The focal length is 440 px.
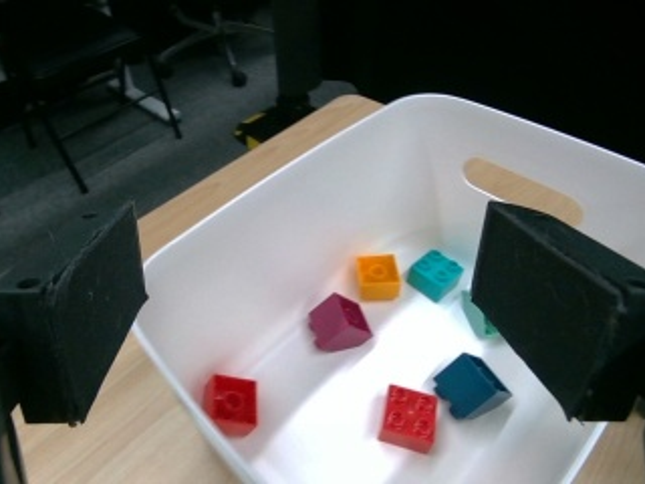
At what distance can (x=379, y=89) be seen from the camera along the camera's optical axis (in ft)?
4.792

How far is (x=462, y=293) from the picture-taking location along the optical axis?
14.34 inches

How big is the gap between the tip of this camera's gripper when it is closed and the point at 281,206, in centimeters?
16.2

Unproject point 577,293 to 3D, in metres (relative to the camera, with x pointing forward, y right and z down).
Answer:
(0.079, 0.043, 0.009)

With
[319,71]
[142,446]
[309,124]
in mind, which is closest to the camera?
[142,446]

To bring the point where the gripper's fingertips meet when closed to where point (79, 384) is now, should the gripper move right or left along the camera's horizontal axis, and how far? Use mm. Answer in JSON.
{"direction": "left", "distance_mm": 36}

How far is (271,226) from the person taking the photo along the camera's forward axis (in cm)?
26.8

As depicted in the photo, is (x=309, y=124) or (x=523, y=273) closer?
(x=523, y=273)

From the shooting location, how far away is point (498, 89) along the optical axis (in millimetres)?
1111

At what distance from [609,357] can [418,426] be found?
0.732 feet

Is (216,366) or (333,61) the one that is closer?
(216,366)

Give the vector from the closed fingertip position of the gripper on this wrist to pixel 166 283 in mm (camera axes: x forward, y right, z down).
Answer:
(109, -74, 26)

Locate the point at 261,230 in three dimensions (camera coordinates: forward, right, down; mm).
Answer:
(263, -38, -7)

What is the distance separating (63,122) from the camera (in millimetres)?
1829

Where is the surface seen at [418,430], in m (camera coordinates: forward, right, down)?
(0.275, 0.058, 0.116)

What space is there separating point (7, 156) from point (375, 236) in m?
1.879

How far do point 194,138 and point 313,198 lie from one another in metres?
1.597

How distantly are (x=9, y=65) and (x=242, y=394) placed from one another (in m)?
1.456

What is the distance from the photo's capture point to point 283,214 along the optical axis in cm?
27.2

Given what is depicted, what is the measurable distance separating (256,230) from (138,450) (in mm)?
172

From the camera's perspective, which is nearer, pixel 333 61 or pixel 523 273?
pixel 523 273

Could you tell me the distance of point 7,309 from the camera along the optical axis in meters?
0.062

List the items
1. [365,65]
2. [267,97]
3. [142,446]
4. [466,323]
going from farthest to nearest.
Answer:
[267,97] → [365,65] → [466,323] → [142,446]

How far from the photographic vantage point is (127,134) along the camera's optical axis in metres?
1.767

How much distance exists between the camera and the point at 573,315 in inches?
3.15

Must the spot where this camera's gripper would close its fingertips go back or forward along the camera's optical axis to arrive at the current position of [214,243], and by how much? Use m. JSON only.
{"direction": "forward", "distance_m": 0.128}

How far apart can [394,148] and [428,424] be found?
19.0 centimetres
